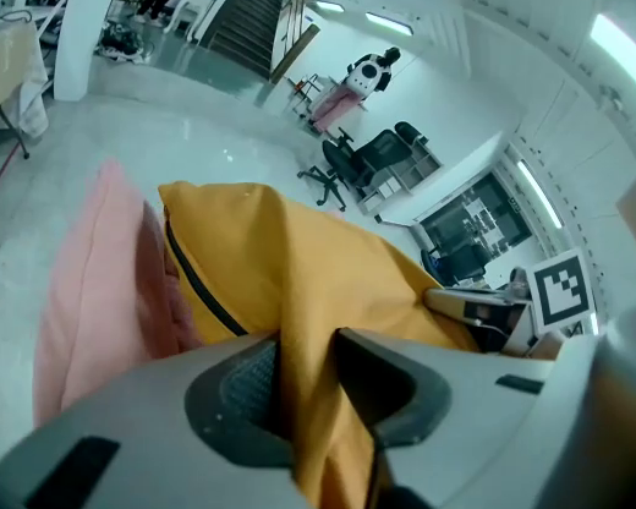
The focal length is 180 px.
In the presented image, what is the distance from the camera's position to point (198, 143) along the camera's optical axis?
107.4 centimetres

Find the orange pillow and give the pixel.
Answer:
(280, 257)

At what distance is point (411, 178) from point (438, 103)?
1.285 meters

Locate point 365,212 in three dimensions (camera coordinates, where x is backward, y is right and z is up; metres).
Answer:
(-2.606, 0.686, 0.607)

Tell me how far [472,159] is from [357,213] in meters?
2.004

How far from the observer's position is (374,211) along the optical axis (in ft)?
8.685

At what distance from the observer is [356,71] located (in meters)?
1.564

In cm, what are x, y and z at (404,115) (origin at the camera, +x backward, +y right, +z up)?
(-230.9, 137.4, 213.6)

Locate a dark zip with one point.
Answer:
[202, 289]

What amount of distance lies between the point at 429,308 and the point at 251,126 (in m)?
2.035

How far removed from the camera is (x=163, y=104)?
918 millimetres

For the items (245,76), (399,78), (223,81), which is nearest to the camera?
(223,81)

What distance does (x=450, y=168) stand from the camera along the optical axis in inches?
83.26

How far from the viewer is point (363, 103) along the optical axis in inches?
103.49

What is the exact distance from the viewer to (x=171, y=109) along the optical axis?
3.236 ft

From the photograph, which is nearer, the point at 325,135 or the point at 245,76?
the point at 245,76

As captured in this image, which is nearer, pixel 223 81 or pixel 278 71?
pixel 223 81

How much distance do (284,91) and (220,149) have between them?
243.8cm

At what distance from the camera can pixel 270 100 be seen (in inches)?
68.92
